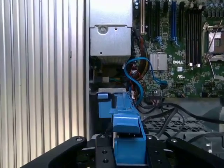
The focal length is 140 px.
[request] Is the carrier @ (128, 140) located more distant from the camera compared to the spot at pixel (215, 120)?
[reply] No
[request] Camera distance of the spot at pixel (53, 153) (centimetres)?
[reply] I'd say 9.2 cm.
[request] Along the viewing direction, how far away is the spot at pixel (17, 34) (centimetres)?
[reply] The camera is 36.5 cm from the spot at pixel (17, 34).
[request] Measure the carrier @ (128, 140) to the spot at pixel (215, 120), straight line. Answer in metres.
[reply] They're about 0.278 m apart.
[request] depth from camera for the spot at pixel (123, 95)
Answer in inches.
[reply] It's 8.4 in away.
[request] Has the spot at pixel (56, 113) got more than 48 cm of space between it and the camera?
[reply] No
